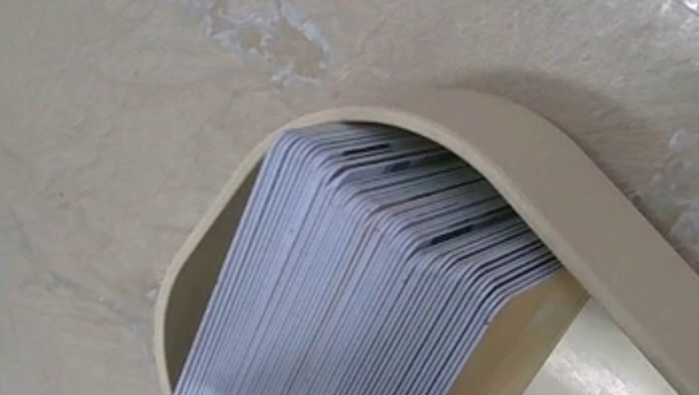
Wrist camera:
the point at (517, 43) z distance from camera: 0.174 m
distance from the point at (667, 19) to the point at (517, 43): 0.029 m
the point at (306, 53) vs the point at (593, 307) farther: the point at (306, 53)
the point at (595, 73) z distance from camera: 0.167 m
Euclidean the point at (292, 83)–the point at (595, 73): 0.071 m
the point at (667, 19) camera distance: 0.158 m
